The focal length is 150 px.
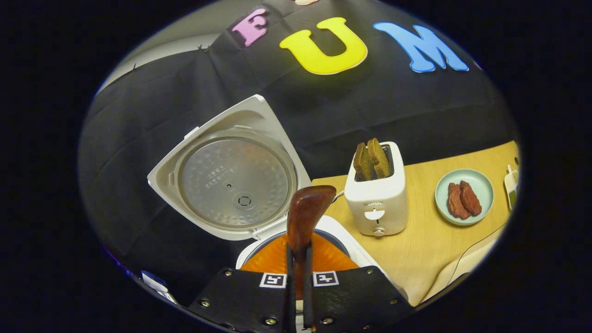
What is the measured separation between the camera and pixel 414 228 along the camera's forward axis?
248mm

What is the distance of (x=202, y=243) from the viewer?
661 millimetres

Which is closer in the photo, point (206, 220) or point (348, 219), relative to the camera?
point (206, 220)

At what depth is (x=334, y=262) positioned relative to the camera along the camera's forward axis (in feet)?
0.27

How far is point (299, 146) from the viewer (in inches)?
26.89

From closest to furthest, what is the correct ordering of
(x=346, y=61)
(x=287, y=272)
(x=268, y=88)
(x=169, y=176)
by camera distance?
(x=287, y=272) < (x=169, y=176) < (x=346, y=61) < (x=268, y=88)

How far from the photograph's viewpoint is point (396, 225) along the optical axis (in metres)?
0.24

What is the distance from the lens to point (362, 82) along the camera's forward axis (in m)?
0.40

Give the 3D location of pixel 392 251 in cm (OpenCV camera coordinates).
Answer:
(21.8, 21.5, 23.4)

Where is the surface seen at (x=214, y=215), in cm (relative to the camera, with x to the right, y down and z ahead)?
(-13.9, 9.0, 21.2)

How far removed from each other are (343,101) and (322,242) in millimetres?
535

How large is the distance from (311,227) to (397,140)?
543mm

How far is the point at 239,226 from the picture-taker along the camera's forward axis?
23.7cm

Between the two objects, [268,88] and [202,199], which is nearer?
[202,199]

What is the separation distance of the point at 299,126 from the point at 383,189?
49.1cm

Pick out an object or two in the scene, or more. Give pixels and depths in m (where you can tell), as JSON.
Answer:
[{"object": "rice cooker", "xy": [347, 240]}, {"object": "wooden spoon", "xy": [305, 217], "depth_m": 0.090}]

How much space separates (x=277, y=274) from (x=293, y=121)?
64.0cm

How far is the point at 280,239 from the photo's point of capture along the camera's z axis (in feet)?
0.38
